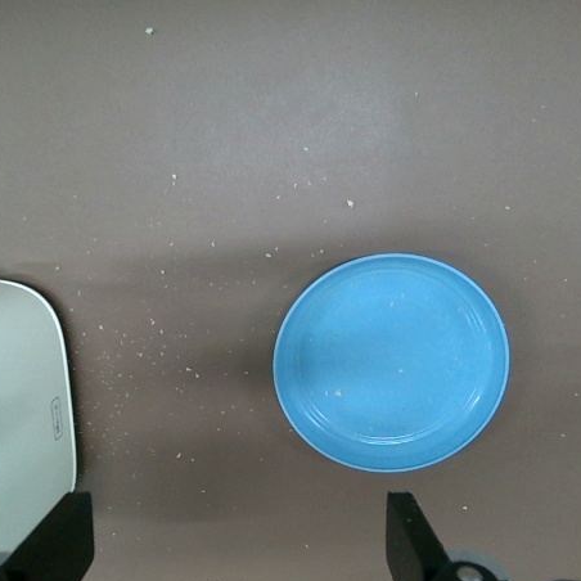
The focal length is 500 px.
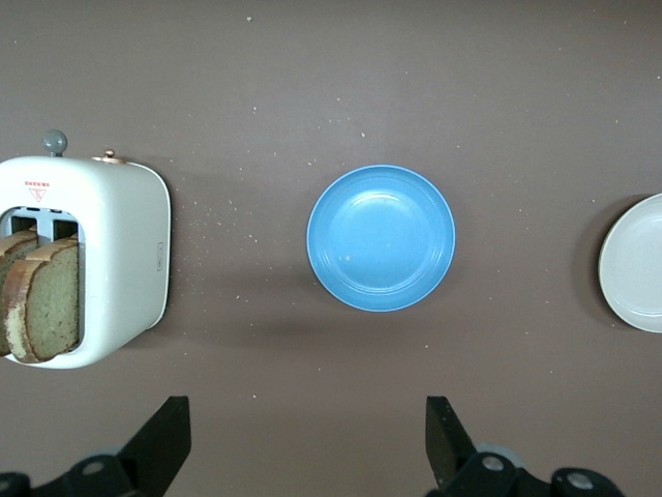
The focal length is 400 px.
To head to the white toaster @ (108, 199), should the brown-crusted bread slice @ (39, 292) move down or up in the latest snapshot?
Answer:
up
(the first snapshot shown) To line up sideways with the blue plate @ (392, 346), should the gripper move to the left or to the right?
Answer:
right
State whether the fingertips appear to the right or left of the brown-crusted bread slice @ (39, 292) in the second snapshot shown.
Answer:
right
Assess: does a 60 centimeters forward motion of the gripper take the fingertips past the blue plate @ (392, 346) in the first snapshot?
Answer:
yep
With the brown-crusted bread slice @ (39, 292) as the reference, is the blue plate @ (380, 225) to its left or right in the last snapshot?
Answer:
right
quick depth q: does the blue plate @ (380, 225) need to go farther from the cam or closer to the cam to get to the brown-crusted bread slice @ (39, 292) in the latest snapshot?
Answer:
closer
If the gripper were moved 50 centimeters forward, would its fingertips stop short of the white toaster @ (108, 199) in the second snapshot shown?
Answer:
nope
